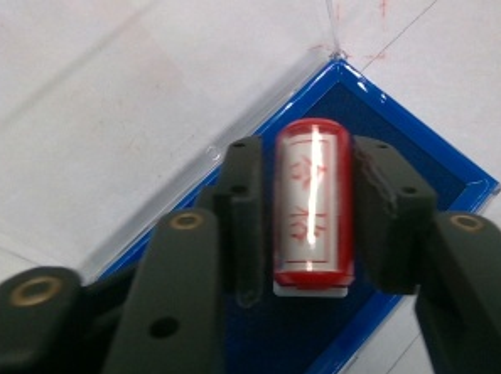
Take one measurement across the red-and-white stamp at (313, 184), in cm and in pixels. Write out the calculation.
True size ~ 5.1 cm
Edges: (313, 118), (313, 295)
Apparent size = 295 - 118 = 177 px
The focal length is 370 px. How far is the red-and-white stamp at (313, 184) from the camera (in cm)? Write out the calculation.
Distance = focal length * true size / apparent size = 370 * 5.1 / 177 = 10.7 cm
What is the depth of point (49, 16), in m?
0.181
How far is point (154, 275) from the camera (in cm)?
6.3
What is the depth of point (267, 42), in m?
0.175
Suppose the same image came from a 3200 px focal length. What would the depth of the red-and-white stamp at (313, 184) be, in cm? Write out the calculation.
Distance = focal length * true size / apparent size = 3200 * 5.1 / 177 = 92.2 cm
